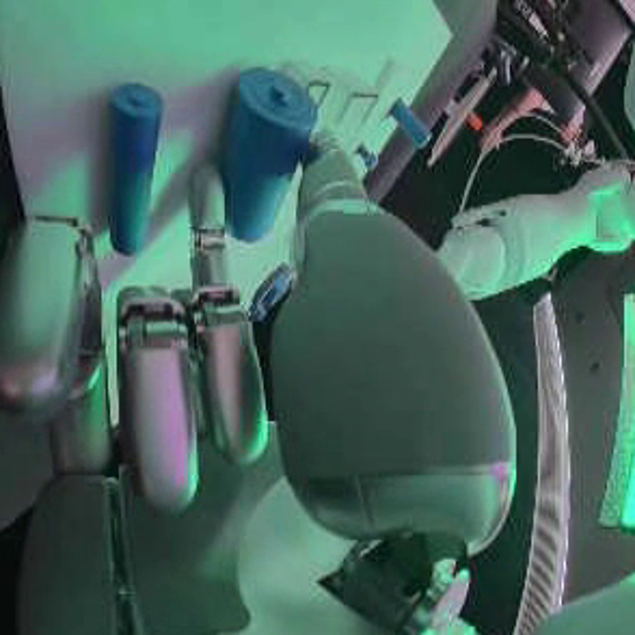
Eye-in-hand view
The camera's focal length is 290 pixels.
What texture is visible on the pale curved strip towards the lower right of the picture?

The strip has a ribbed texture of fine, closely spaced lines.

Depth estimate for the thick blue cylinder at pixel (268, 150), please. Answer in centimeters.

10.4

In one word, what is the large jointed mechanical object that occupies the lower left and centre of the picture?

Hand

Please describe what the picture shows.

A robotic hand with metallic fingers is positioned near two blue cylinders on a pale surface, with cables and other equipment in the background.

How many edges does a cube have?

Twelve edges

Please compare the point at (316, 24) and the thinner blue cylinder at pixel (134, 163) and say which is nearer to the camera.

thinner blue cylinder at pixel (134, 163)

